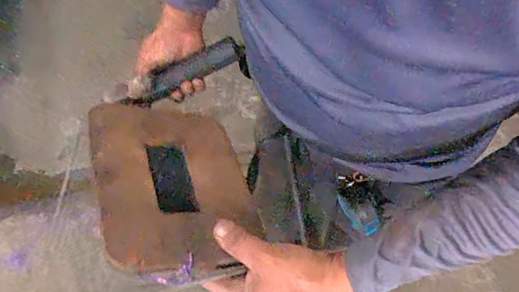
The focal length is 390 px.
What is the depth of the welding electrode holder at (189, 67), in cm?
60.6
